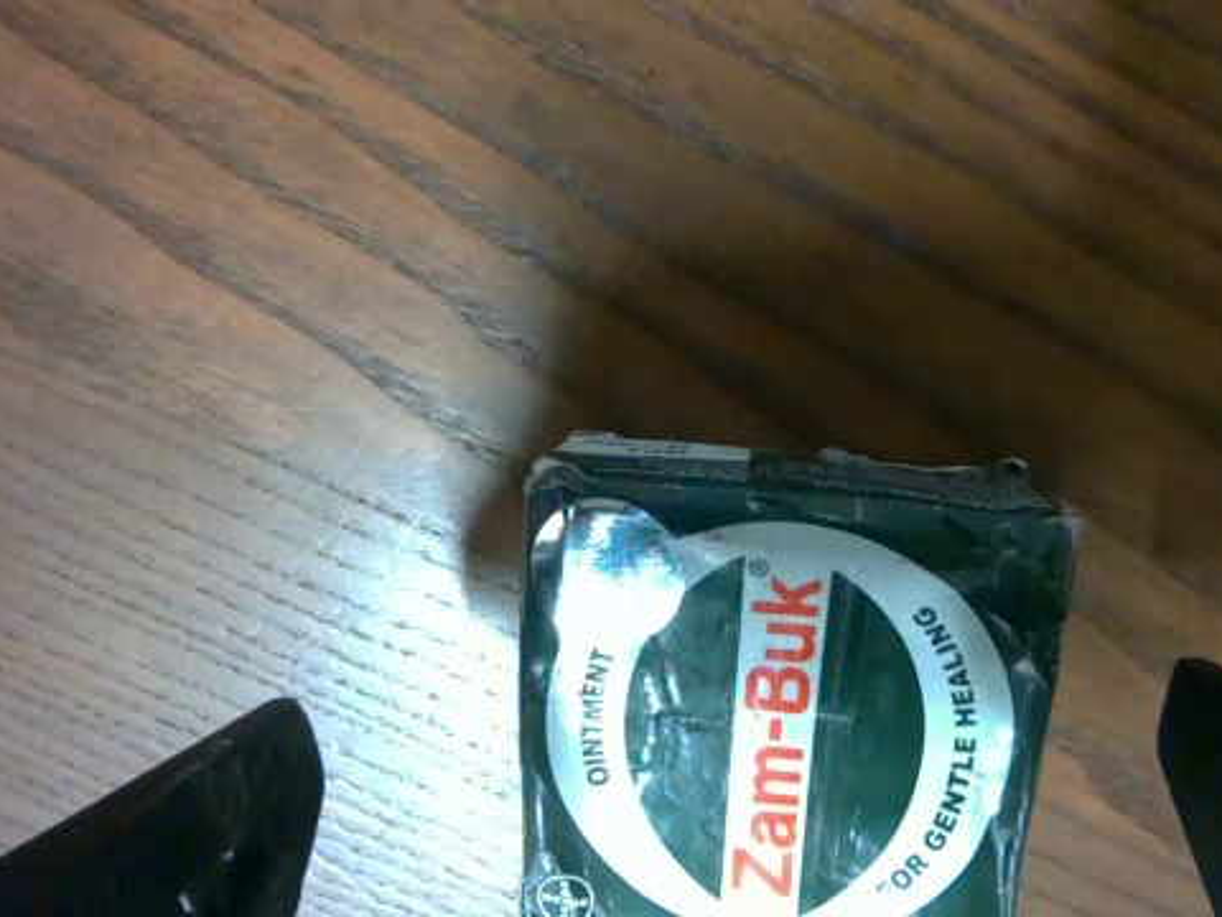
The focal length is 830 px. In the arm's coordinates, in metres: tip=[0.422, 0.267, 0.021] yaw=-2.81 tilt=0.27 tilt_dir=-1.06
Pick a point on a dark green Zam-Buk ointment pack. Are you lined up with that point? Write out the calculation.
Dark green Zam-Buk ointment pack: at (790, 689)
Spot straight below the gripper: (716, 756)
Error right in the picture ~ 0.008 m
Error up in the picture ~ 0.009 m
Picture right, in the arm's axes = (cos(yaw), sin(yaw)) = (cos(-2.81), sin(-2.81)) = (-0.946, -0.326)
Picture up, in the arm's axes = (-sin(yaw), cos(yaw)) = (0.326, -0.946)
Move = error right * picture right + error up * picture up = 0.008 * (-0.946, -0.326) + 0.009 * (0.326, -0.946) = (-0.005, -0.011) m
Target = tip + move = (0.422, 0.267) + (-0.005, -0.011) = (0.417, 0.256) m
Distance to move = sqrt((-0.005)**2 + (-0.011)**2) = 0.012 m
Lined up (within 0.02 m)? 0.012 < 0.02, so yes
